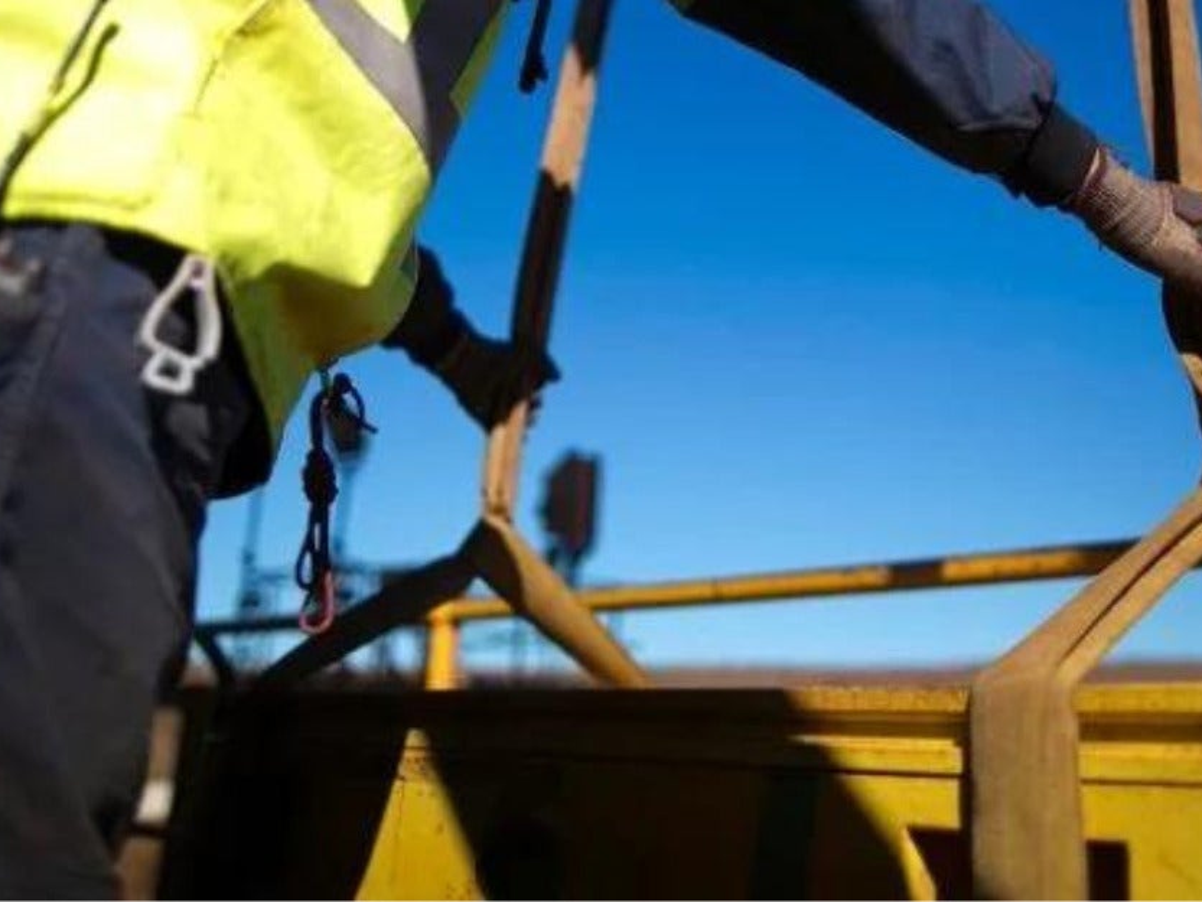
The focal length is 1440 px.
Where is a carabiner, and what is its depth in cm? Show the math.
Pixel: (208, 331)
Endpoints: (165, 393), (201, 257)
Span in the image = sqrt((201 - 165)**2 + (393 - 257)**2) = 141 px
Actual span ~ 10.7 cm
Distance from the camera = focal length * actual span / span in the image = 1440 * 10.7 / 141 = 109.3 cm
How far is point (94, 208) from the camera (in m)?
1.104
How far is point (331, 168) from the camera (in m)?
1.241
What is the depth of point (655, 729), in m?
1.752
